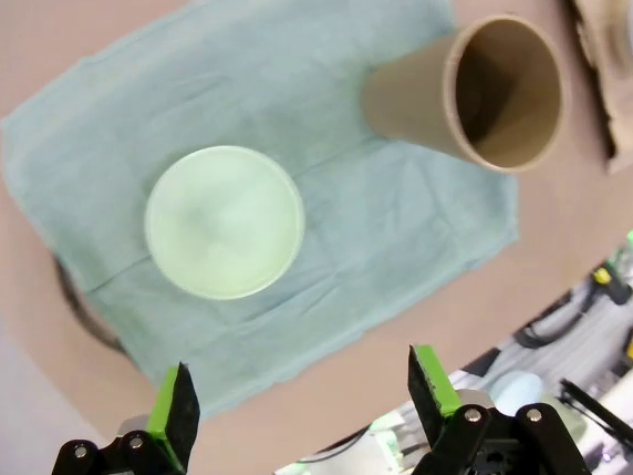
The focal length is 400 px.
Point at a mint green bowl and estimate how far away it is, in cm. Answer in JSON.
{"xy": [225, 215], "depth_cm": 33.0}
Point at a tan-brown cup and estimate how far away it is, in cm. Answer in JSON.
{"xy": [475, 97], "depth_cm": 30.3}
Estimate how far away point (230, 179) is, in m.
0.32
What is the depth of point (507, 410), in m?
0.65
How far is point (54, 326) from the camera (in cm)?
31.9
